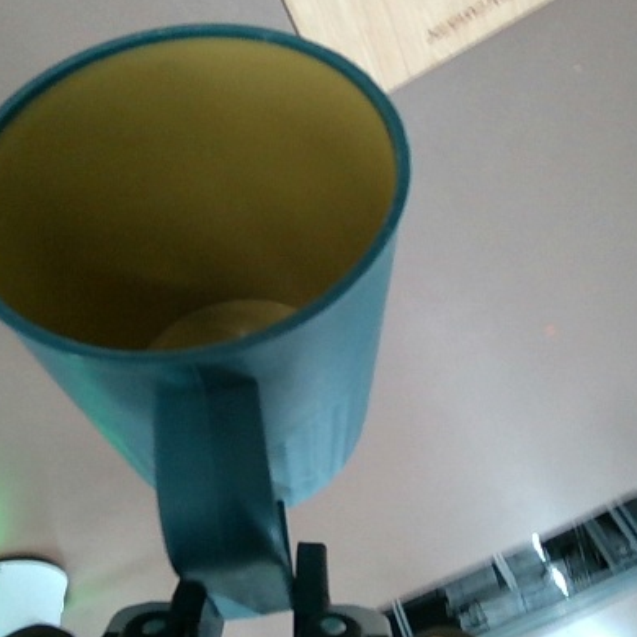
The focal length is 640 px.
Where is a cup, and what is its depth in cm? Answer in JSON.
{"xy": [195, 258], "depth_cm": 17.2}
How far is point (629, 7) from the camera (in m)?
0.519
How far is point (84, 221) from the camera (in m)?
0.144
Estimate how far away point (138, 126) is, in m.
0.140
